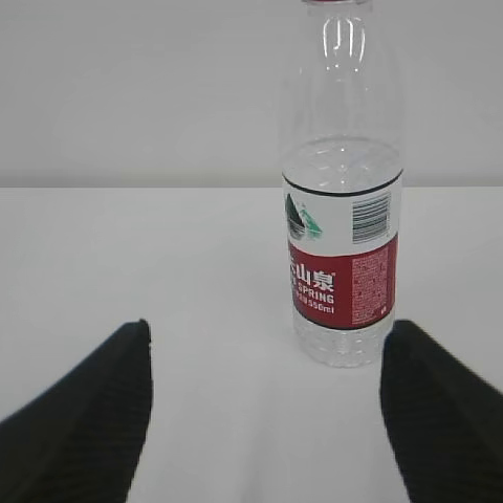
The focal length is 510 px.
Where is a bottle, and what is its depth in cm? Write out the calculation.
Position in the image: (341, 107)
Edges: (283, 182), (400, 184)
Size in the image = sqrt((400 - 283)^2 + (184 - 182)^2) = 117 px
Physical size ≈ 5.9 cm
Depth = focal length * physical size / size in the image = 510 * 5.9 / 117 = 25.7 cm
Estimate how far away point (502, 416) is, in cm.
7.9
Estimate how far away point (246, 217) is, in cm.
47.5
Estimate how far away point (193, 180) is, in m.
0.549
